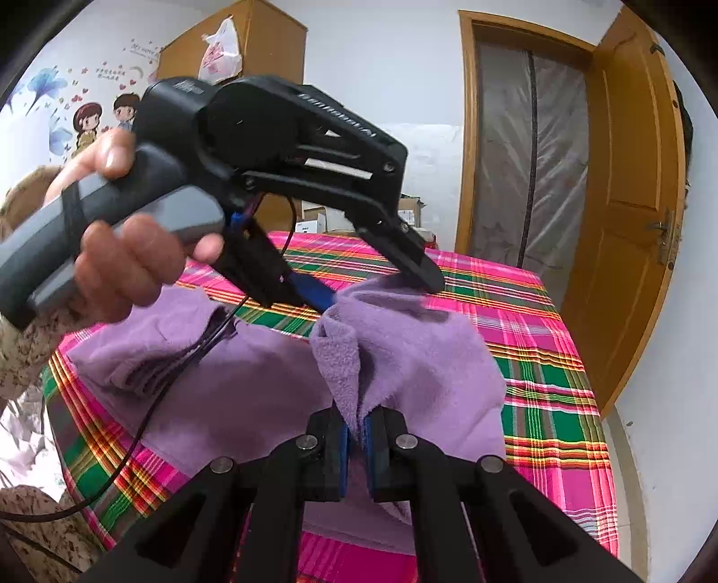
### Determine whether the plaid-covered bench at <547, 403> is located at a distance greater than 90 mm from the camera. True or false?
true

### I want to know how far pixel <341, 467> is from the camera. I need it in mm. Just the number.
74

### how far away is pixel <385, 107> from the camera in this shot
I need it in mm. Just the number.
1190

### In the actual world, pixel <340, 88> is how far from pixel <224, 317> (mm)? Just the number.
1603

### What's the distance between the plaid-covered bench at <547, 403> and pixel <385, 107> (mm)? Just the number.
1562

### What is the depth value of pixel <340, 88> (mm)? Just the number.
1200

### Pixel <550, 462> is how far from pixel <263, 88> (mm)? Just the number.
293

